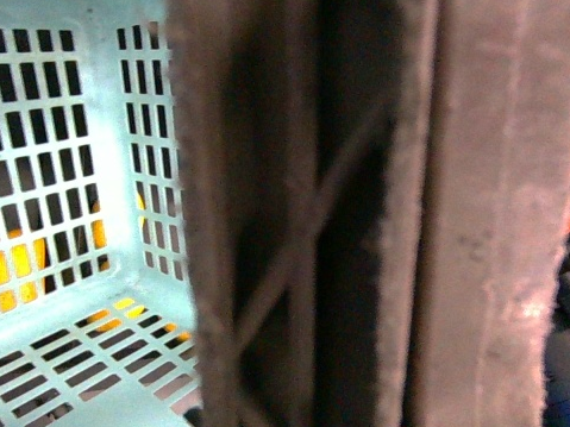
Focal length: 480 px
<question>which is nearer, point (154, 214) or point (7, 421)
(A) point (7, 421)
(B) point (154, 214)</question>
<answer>(A) point (7, 421)</answer>
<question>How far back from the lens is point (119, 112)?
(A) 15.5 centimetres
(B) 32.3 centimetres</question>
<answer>(B) 32.3 centimetres</answer>
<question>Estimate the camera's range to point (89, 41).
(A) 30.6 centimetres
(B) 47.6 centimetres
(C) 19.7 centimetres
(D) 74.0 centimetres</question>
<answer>(A) 30.6 centimetres</answer>
